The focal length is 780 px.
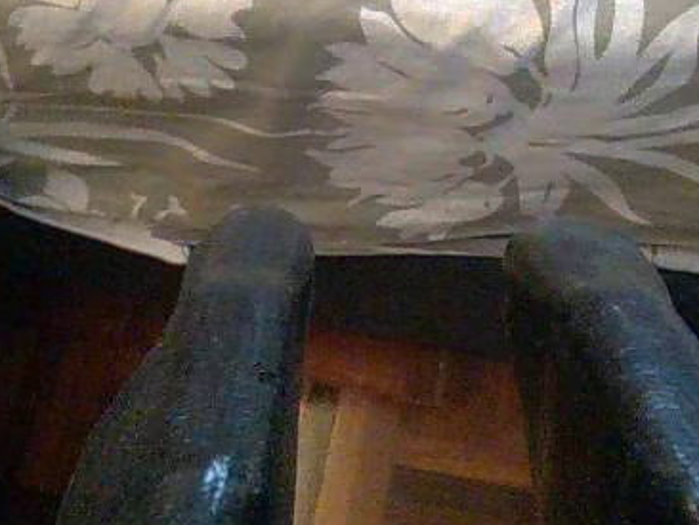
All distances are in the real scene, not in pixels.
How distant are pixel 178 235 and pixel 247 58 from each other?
5.93 inches

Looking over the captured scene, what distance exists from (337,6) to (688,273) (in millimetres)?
218

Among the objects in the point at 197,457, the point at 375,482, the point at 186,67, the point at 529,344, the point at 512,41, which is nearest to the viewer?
the point at 197,457

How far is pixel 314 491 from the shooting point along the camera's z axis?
612 millimetres

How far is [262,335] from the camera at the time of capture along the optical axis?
0.07 m

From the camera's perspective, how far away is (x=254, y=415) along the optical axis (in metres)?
0.06

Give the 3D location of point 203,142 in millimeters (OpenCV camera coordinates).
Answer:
(-64, -53, 334)

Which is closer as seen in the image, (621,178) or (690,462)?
(690,462)

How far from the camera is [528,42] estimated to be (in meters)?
0.26

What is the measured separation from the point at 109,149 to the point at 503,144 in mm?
183

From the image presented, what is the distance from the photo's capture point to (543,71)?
26.3cm

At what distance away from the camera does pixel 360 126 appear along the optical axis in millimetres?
305

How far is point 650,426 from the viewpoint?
6.2cm

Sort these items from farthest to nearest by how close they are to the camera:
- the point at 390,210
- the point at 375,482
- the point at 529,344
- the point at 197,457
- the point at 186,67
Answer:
the point at 375,482 > the point at 390,210 > the point at 186,67 > the point at 529,344 > the point at 197,457

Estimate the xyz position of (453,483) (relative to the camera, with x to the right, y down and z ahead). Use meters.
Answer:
(0.079, 0.167, 0.595)

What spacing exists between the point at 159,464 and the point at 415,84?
23.8 centimetres

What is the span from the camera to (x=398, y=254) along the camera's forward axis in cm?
39.5

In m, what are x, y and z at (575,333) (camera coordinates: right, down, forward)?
(0.021, 0.007, 0.074)

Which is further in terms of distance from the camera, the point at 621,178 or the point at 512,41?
the point at 621,178

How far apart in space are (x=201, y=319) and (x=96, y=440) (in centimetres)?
1.3

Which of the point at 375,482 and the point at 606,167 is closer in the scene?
the point at 606,167

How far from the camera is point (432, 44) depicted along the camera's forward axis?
0.865 ft
